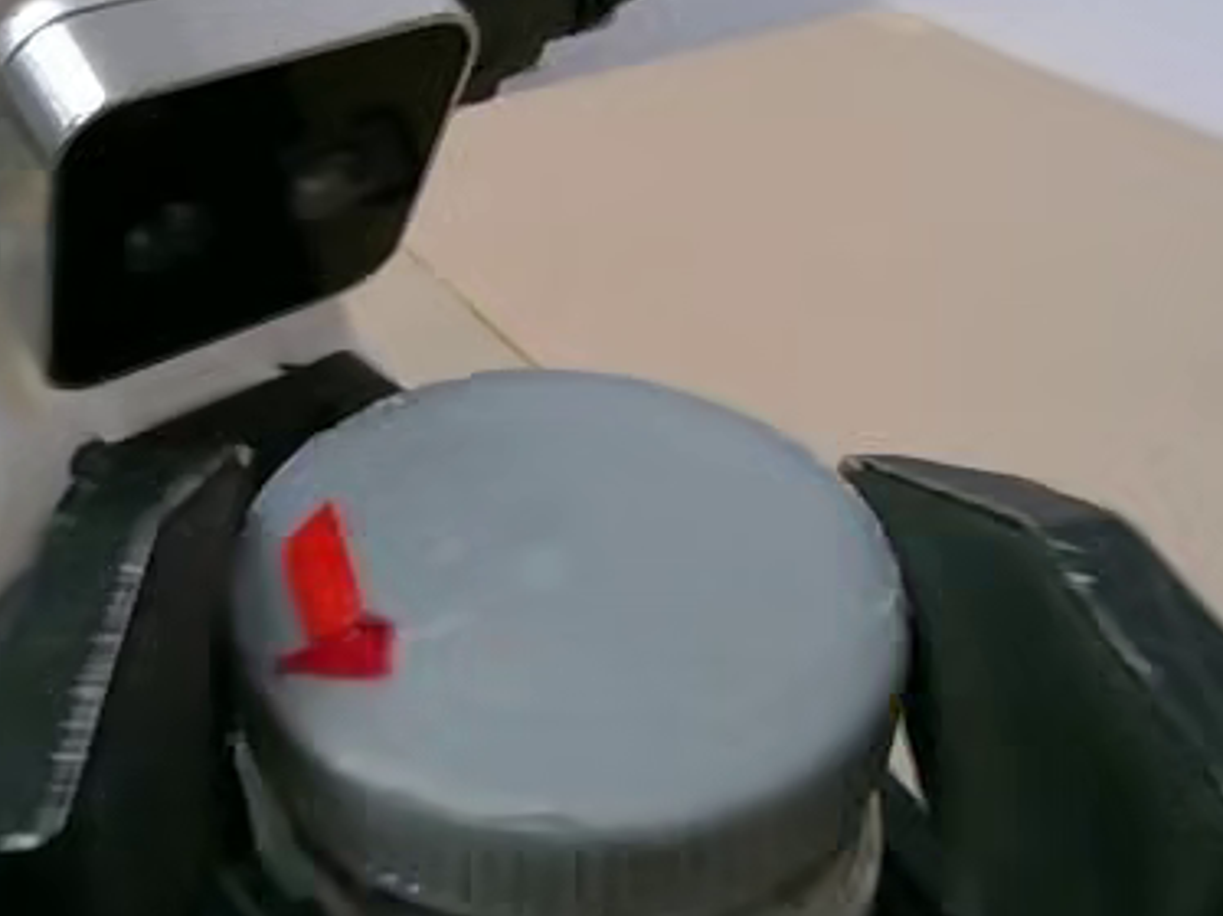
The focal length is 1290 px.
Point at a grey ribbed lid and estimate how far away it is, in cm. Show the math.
Position in the image: (573, 626)
Edge pixels: (243, 654), (904, 654)
Apparent size = 904 − 243 = 661 px
Actual size ≈ 4.2 cm
Distance from the camera = focal length × actual size ÷ apparent size = 1290 × 4.2 ÷ 661 = 8.2 cm
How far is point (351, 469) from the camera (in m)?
0.10
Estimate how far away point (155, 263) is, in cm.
11.7
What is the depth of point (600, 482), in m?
0.10
